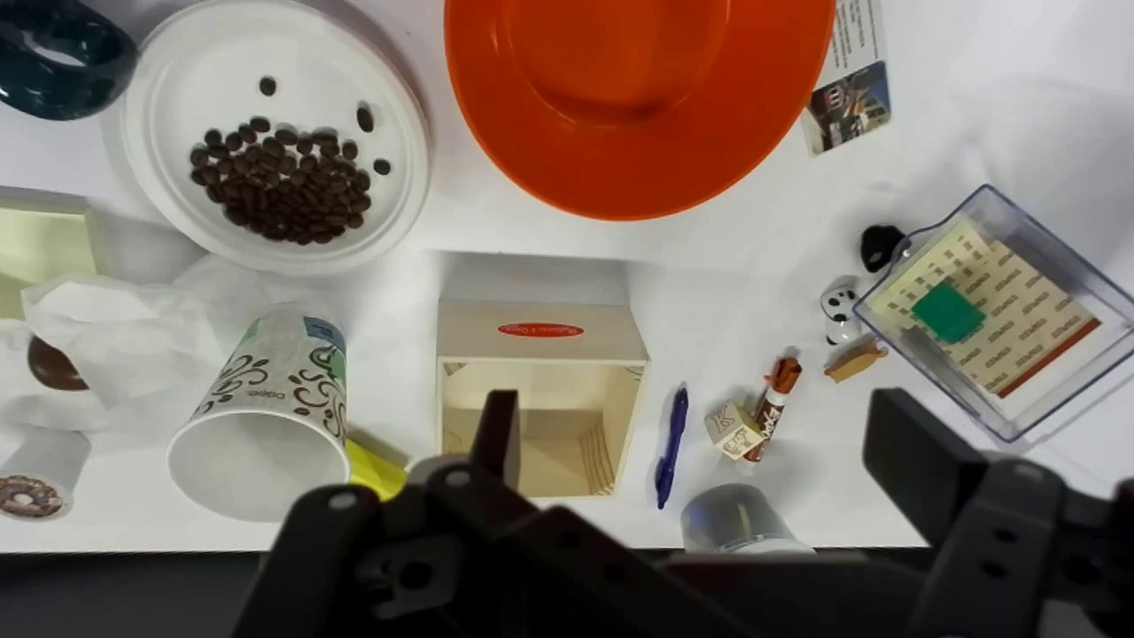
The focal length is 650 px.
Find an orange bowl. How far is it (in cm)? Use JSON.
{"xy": [633, 167], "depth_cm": 34.4}
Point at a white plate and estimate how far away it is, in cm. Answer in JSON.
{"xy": [390, 213], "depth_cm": 37.3}
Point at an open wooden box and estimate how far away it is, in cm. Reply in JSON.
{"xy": [542, 333], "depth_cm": 40.9}
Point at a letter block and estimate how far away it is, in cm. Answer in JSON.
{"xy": [733, 430], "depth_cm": 50.0}
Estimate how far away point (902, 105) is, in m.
0.373
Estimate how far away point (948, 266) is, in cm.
40.7
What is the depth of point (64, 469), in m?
0.421
